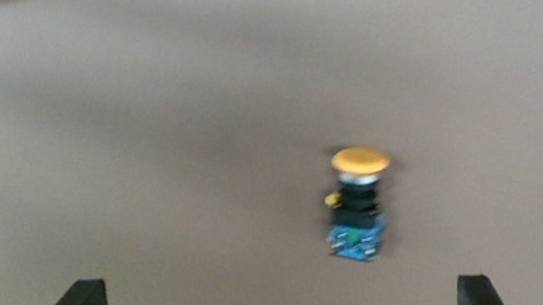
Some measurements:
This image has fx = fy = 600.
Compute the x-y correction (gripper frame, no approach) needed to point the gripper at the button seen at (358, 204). right: 1.5 in, down: 2.7 in
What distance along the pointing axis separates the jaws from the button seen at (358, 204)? about 10.2 in
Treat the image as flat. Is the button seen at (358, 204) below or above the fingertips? above
